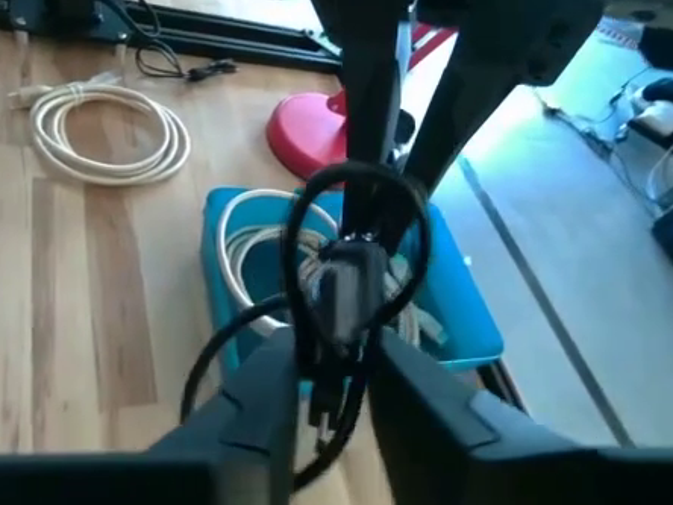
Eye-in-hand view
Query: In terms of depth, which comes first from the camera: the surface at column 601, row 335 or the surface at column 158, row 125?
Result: the surface at column 158, row 125
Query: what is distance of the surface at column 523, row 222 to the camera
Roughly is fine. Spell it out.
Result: two hundred twenty-nine centimetres
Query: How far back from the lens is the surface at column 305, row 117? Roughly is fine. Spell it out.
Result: sixty-one centimetres
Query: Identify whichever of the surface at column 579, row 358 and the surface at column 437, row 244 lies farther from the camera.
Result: the surface at column 579, row 358
